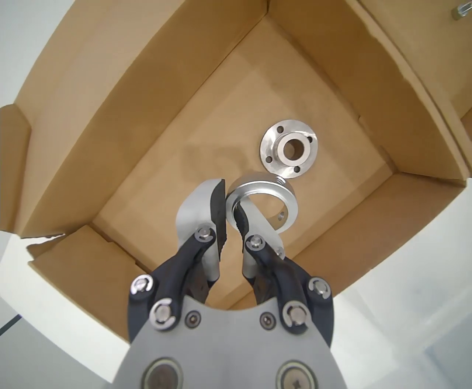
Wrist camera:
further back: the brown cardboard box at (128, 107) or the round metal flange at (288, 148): the round metal flange
